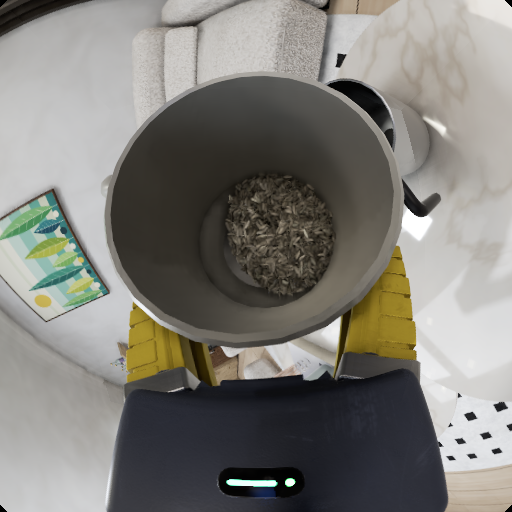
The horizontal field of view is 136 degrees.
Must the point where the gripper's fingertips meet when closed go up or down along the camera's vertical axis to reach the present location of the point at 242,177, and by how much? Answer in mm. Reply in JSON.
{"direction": "up", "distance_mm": 57}

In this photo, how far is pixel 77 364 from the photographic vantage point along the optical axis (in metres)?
2.174

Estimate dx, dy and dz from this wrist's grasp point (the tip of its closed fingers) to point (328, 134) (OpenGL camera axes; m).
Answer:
(0.030, 0.054, 0.058)

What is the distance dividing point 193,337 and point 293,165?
126mm

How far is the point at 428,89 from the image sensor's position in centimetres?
12.7

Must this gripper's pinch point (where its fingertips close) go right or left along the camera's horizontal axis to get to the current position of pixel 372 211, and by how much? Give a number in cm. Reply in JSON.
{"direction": "right", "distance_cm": 4.0}

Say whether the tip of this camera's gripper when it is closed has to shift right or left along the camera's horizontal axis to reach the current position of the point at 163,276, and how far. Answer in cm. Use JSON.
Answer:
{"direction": "left", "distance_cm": 4.6}

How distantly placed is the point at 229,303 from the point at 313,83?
12.7cm

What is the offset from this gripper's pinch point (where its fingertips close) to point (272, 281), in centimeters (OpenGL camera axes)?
(0.7, -2.4, -1.5)

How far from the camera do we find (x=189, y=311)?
73mm

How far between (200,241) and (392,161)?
141 millimetres

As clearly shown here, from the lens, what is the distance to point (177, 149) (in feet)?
0.325

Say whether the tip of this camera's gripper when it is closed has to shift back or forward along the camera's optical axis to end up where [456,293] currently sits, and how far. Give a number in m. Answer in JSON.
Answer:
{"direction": "forward", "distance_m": 0.039}

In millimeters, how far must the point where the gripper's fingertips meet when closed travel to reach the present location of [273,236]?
15

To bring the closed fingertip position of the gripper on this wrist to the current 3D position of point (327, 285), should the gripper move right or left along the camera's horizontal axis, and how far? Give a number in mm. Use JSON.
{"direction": "right", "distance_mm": 29}

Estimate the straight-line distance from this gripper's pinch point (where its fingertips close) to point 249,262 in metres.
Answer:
0.020

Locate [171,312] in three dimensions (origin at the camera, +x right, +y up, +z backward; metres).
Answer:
(-0.027, -0.018, -0.063)

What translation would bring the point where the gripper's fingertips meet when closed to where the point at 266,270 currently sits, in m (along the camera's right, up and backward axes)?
(0.003, -0.016, -0.014)

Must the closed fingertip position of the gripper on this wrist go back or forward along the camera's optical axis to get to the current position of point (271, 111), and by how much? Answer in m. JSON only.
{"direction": "back", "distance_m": 0.053}

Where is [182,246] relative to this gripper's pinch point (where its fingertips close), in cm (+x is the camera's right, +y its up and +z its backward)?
(-5.2, 0.1, 1.4)
